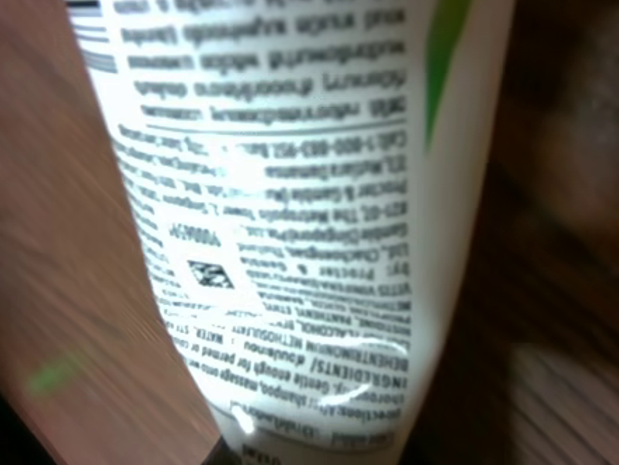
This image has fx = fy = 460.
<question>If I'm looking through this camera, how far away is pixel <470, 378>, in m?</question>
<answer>Roughly 0.104 m.</answer>
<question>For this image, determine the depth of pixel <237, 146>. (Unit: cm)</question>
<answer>Estimated at 6.0 cm.</answer>
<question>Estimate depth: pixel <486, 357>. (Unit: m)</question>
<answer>Somewhere near 0.100 m.</answer>
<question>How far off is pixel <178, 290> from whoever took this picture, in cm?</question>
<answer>Roughly 7.5 cm.</answer>
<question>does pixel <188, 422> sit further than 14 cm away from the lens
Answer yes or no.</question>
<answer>yes</answer>
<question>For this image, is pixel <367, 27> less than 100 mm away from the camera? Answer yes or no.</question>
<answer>yes</answer>
